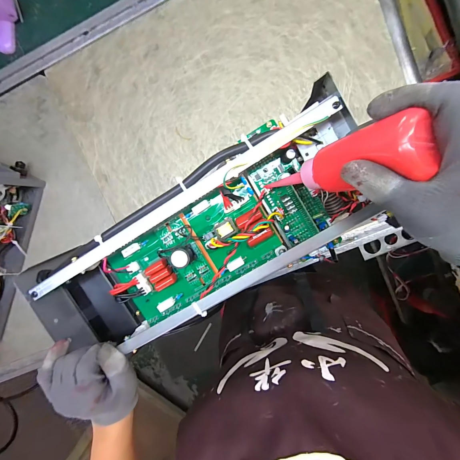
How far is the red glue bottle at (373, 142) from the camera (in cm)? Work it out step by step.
Endpoints: (265, 186), (440, 163)
Physical size: about 15.3 cm
Size in the image = sqrt((440 - 265)^2 + (186 - 163)^2) = 177 px
Focal length: about 240 px
Depth = focal length * physical size / size in the image = 240 * 15.3 / 177 = 20.7 cm
